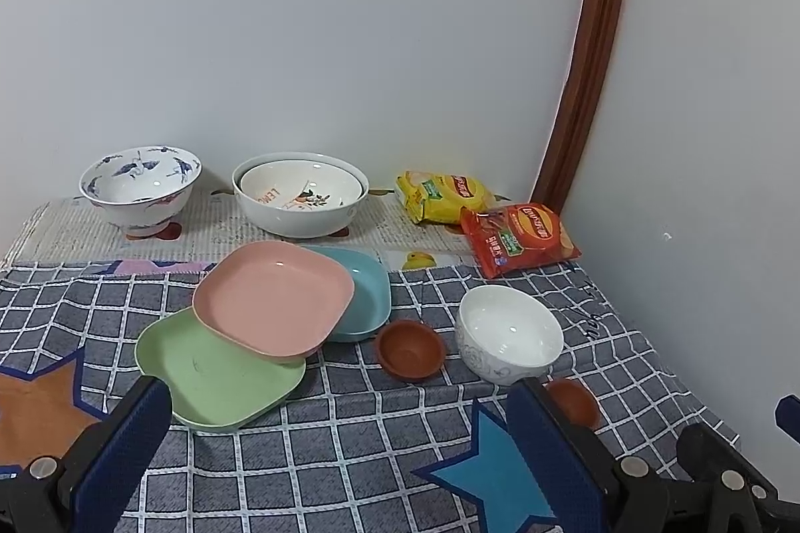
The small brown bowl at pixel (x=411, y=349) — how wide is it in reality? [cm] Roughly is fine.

7 cm

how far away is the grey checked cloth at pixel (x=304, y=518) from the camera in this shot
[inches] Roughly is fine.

11 in

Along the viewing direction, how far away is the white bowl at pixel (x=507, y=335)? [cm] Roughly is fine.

44 cm

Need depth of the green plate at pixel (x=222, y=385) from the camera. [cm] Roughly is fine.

35 cm

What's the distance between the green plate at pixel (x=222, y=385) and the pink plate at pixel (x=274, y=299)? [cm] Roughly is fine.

10 cm

